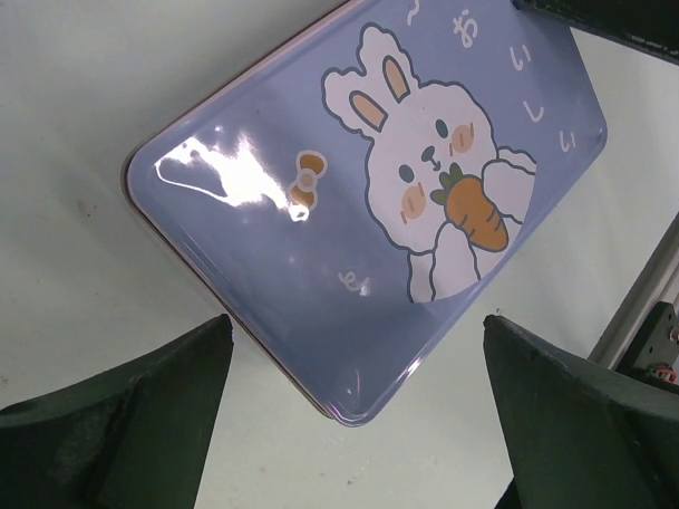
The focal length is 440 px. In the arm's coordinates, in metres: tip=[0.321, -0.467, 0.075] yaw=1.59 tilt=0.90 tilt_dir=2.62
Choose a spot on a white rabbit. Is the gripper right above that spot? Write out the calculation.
White rabbit: at (427, 127)
Spot straight below the gripper: (354, 322)
Offset right in the picture ≈ 0.032 m
Offset up in the picture ≈ 0.067 m
Picture right, in the arm's axes = (cos(yaw), sin(yaw)) = (cos(1.59), sin(1.59)) = (-0.019, 1.000)
Picture up, in the arm's axes = (-sin(yaw), cos(yaw)) = (-1.000, -0.019)
Move = offset right × picture right + offset up × picture up = 0.032 × (-0.019, 1.000) + 0.067 × (-1.000, -0.019) = (-0.068, 0.031) m
Goal = tip + move = (0.321, -0.467) + (-0.068, 0.031) = (0.253, -0.436) m
Distance to move = √((-0.068)² + 0.031²) = 0.075 m
Lined up (within 0.02 m)? 0.075 ≥ 0.02, so no
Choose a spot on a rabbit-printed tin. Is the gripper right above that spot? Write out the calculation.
Rabbit-printed tin: at (348, 192)
Spot straight below the gripper: (354, 322)
Offset right in the picture ≈ 0.000 m
Offset up in the picture ≈ 0.044 m
Picture right, in the arm's axes = (cos(yaw), sin(yaw)) = (cos(1.59), sin(1.59)) = (-0.019, 1.000)
Picture up, in the arm's axes = (-sin(yaw), cos(yaw)) = (-1.000, -0.019)
Move = offset right × picture right + offset up × picture up = 0.000 × (-0.019, 1.000) + 0.044 × (-1.000, -0.019) = (-0.044, -0.001) m
Goal = tip + move = (0.321, -0.467) + (-0.044, -0.001) = (0.277, -0.468) m
Distance to move = √((-0.044)² + (-0.001)²) = 0.044 m
Lined up (within 0.02 m)? 0.044 ≥ 0.02, so no
